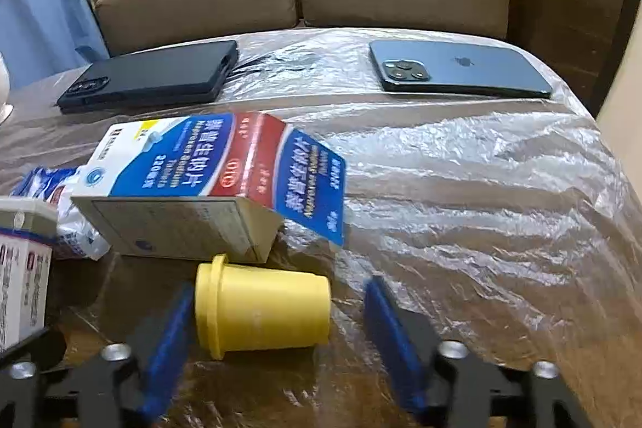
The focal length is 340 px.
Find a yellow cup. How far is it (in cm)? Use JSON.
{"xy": [245, 306], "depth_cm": 9.4}
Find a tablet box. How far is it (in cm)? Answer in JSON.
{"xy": [199, 187], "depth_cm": 10.4}
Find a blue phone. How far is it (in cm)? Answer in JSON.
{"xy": [409, 66], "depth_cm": 20.3}
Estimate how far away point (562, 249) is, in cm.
11.6
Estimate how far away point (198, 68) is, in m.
0.21
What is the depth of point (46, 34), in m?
0.93
